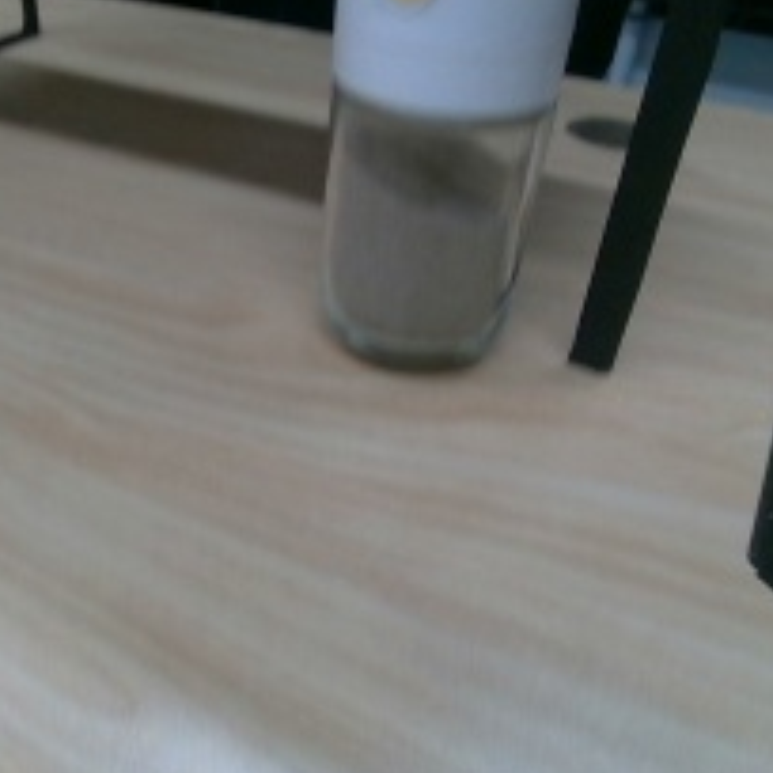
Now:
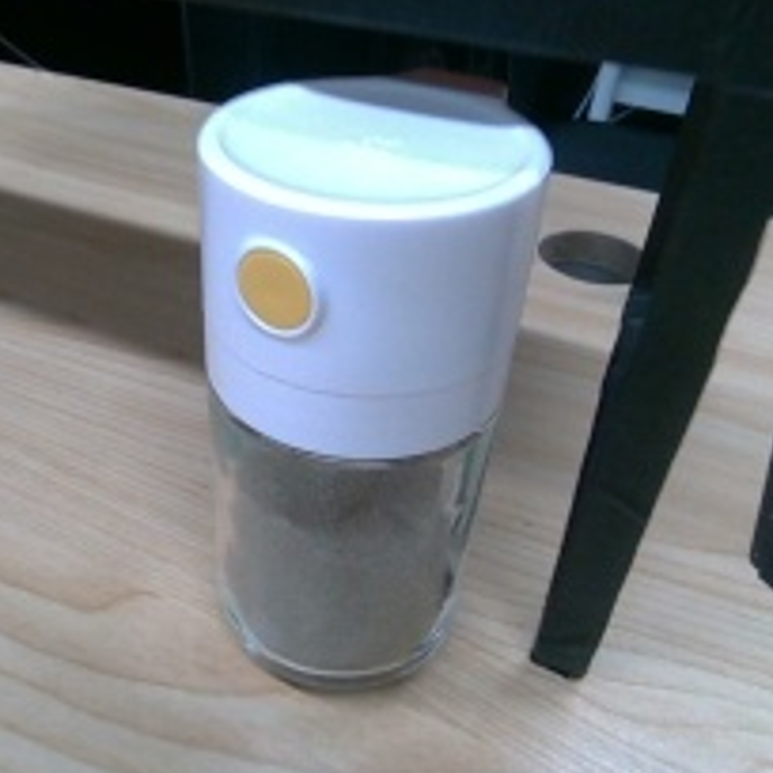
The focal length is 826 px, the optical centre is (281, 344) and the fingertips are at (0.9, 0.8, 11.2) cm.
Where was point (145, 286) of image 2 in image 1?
[222, 138]
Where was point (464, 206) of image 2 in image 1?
out of view
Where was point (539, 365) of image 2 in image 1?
[565, 197]
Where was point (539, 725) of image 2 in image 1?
[577, 397]
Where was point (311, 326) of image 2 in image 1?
out of view
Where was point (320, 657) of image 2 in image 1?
[408, 323]
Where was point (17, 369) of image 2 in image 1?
[124, 186]
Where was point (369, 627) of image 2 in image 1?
[449, 292]
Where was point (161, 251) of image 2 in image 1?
[230, 118]
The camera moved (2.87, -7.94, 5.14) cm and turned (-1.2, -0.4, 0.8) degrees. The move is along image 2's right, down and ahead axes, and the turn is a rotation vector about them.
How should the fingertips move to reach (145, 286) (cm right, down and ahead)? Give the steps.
Same point in image 1: (222, 138)
Lens distortion: small
Without the rotation = (222, 138) rotated by (1.2, 0.4, -0.8) degrees = (224, 120)
Disparity in y = 120 − 286 = -166 px
Pixels from centre = 120 − 344 = -224 px
Depth = (focal length × move down − pixels from centre × move ahead) ÷ disparity = (826 × (-7.94) − (-224) × 5.14) ÷ (-166) = (-6558.44 − (-1151.36)) ÷ (-166) = -5407.08 ÷ (-166) = 32.6 cm
Right of the camera = (x − centre x) × depth ÷ focal length = (145 − 281) × 32.6 ÷ 826 = -5.4 cm
Down from the camera = (y − centre y) × depth ÷ focal length = (286 − 344) × 32.6 ÷ 826 = -2.3 cm
From the fingertips = (right, down, depth) − fingertips = (-5.4, -2.3, 32.6) − (0.9, 0.8, 11.2) = (-6.3, -3.1, 21.4) cm
Between the fingers? no
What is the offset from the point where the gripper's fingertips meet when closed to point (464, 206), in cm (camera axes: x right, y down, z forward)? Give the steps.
Same point in image 1: out of view, so can't triangulate
Estimated depth ≈ 12.2 cm
Right of the camera = (x − centre x) × depth ÷ focal length = (464 − 281) × 12.2 ÷ 826 = 2.7 cm
Down from the camera = (y − centre y) × depth ÷ focal length = (206 − 344) × 12.2 ÷ 826 = -2.0 cm
From the fingertips = (right, down, depth) − fingertips = (2.7, -2.0, 12.2) − (0.9, 0.8, 11.2) = (1.8, -2.8, 1.0) cm
Between the fingers? no
